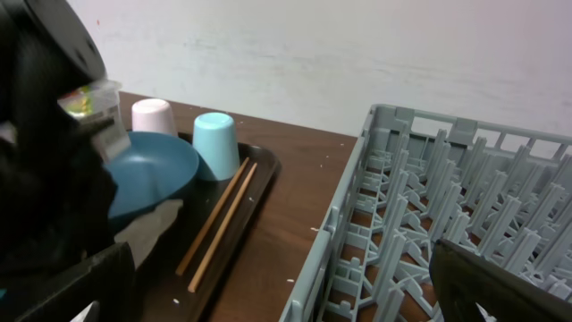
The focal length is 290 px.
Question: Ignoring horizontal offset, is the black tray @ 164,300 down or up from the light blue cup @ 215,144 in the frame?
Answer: down

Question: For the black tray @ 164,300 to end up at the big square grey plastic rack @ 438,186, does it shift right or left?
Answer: right

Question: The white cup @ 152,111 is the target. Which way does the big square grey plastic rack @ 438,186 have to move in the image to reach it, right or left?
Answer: left

